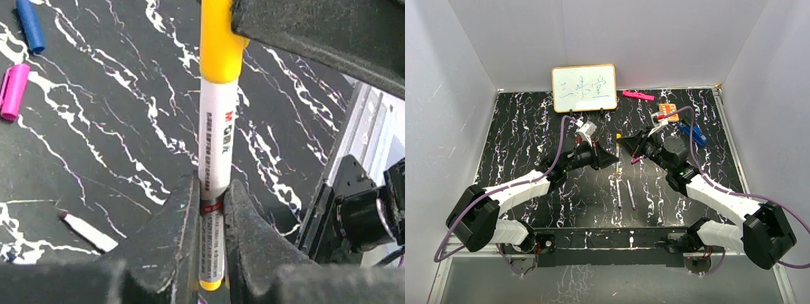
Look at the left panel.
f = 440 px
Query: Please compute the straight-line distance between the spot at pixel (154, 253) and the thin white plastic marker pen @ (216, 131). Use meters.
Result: 0.05 m
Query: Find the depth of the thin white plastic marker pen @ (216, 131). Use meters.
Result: 0.12 m
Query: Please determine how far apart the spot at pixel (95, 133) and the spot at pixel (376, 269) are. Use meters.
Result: 0.33 m
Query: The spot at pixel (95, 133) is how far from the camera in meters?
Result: 0.35 m
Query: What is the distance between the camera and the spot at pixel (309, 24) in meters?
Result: 0.10 m
